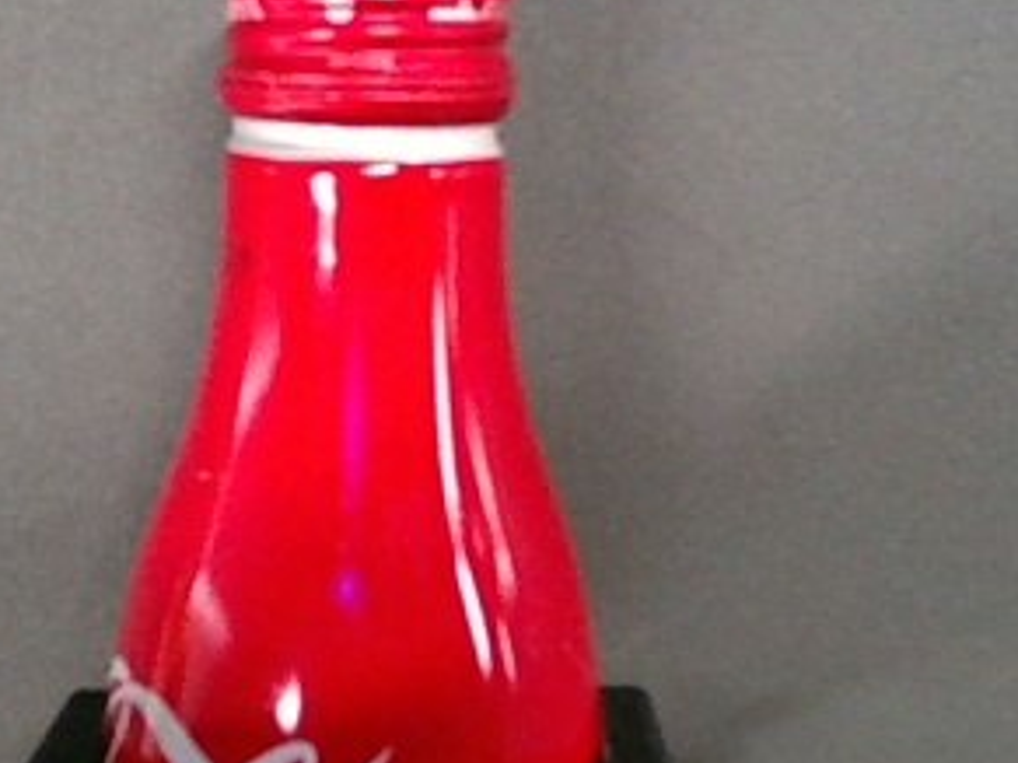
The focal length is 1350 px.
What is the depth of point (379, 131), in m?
0.122
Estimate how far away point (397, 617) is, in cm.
12.2
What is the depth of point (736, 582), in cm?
16.7
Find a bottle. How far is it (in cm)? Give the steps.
Pixel: (351, 684)
Edge pixels: (152, 528), (564, 528)
Apparent span = 564 − 152 = 412 px
Actual span ≈ 4.0 cm
Distance = focal length × actual span ÷ apparent span = 1350 × 4.0 ÷ 412 = 13.1 cm
